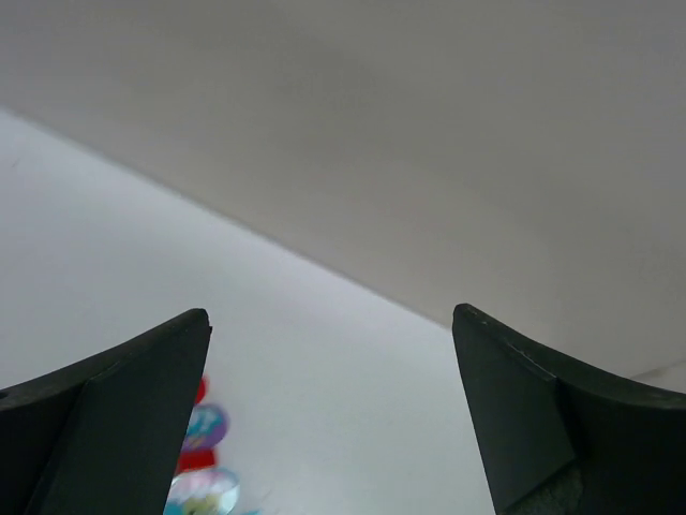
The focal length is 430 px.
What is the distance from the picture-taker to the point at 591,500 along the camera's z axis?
7.0 centimetres

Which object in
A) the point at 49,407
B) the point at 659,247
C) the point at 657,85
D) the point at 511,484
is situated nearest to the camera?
the point at 49,407

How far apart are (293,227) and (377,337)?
0.19 metres

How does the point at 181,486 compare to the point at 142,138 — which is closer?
the point at 181,486

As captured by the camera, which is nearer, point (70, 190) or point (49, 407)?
point (49, 407)

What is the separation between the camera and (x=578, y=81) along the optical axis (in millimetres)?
342

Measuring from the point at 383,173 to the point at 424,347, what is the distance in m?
0.27

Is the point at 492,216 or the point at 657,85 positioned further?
the point at 492,216

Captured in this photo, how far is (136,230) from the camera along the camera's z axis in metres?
0.51

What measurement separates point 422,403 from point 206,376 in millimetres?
275

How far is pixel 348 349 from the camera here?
0.55 m

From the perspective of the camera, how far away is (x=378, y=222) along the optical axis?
51.5 centimetres

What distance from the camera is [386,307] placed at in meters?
0.61

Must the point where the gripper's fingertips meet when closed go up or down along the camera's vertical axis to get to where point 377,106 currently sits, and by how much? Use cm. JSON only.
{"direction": "up", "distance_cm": 16.6}

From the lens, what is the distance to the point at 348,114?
16.43 inches

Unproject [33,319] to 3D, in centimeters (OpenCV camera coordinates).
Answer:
(-31.0, 5.8, 41.7)

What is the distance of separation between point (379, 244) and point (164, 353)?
441mm

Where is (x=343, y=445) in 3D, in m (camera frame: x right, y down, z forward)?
(-0.002, 0.209, 0.478)

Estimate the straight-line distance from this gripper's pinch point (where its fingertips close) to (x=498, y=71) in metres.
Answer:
0.30

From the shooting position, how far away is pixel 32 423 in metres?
0.07

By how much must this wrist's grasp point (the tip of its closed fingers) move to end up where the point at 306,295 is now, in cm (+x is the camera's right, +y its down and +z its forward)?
(-4.7, 2.7, 41.5)

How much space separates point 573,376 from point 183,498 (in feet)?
1.16

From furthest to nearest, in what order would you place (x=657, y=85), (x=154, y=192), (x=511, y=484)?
1. (x=154, y=192)
2. (x=657, y=85)
3. (x=511, y=484)

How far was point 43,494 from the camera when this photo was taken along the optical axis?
6.9cm

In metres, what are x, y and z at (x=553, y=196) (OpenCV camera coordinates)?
(0.212, -0.065, 0.428)

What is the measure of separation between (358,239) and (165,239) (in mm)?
240

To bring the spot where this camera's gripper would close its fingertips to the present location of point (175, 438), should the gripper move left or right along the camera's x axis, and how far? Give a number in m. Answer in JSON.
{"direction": "left", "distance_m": 0.043}
